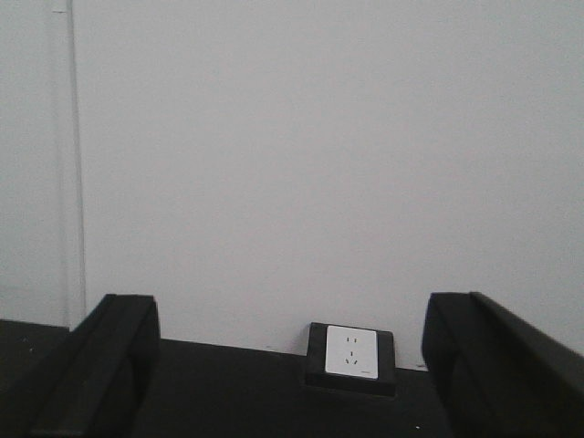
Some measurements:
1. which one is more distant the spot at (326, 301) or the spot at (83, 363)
the spot at (326, 301)
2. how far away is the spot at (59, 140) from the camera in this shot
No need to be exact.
~79 cm
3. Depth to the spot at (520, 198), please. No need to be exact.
~75 cm
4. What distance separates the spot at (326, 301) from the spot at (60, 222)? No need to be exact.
~50 cm
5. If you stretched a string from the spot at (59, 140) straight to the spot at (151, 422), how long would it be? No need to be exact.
~49 cm
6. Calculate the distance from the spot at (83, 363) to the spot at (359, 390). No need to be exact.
~71 cm
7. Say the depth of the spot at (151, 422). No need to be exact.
~63 cm
